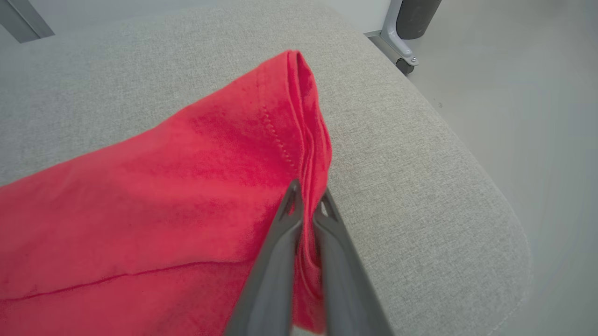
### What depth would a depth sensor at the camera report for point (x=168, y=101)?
That's 0.206 m.

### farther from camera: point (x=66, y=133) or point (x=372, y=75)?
It would be point (x=372, y=75).

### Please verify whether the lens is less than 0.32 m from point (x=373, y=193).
Yes

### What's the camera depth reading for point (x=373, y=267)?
0.155 m, roughly.

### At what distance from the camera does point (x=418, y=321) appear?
0.142 m or so.

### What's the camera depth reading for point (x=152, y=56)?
I'd say 0.239 m.

